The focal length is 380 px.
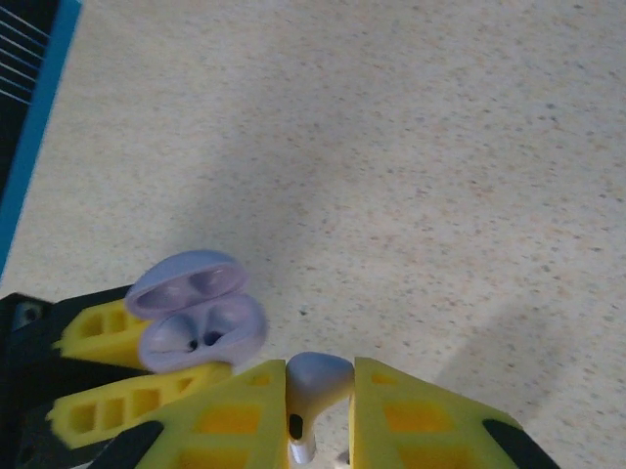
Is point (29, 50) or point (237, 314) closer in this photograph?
point (237, 314)

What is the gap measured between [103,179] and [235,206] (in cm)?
20.6

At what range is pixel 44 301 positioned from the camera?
0.187 metres

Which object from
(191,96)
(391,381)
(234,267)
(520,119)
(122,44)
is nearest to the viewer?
(391,381)

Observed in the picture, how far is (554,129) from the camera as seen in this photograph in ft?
0.792

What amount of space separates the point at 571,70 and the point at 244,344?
0.857 ft

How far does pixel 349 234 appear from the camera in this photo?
29.2cm

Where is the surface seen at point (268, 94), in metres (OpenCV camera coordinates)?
(-0.043, -0.134, 0.355)

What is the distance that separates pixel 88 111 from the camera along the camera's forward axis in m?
0.488

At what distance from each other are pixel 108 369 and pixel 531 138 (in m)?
0.273

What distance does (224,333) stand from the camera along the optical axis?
5.77 inches

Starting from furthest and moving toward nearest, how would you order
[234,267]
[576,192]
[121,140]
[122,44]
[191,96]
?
1. [122,44]
2. [121,140]
3. [191,96]
4. [576,192]
5. [234,267]

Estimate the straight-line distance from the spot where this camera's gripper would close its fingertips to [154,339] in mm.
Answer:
79

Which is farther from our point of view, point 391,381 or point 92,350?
point 92,350

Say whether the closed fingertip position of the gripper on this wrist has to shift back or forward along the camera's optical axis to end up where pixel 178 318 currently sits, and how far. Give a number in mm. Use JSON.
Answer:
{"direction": "forward", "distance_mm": 53}

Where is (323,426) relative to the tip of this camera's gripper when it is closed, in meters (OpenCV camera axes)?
(0.005, 0.100, 0.179)

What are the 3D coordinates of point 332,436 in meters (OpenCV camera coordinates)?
(0.012, 0.139, 0.268)

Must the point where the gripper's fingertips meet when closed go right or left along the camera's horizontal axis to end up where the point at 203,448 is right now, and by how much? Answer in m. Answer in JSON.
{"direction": "left", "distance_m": 0.018}

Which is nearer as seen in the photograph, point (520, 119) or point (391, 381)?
point (391, 381)

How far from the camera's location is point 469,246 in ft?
0.823

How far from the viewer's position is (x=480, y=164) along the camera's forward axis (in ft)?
0.845

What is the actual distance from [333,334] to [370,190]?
0.366 ft

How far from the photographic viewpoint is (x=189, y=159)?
38.6 centimetres

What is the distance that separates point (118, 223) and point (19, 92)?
0.341 m

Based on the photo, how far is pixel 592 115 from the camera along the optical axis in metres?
0.233

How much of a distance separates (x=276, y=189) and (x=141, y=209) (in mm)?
169

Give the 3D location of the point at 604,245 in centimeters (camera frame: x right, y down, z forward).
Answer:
(16.7, 0.4, 21.8)
